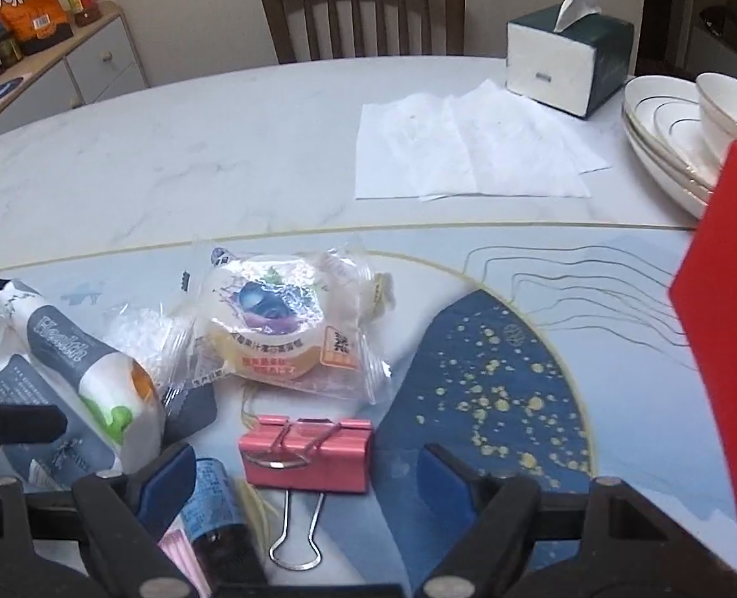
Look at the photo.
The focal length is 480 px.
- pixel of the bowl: (x=695, y=137)
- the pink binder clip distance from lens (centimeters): 17.7
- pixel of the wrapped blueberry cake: (x=281, y=318)
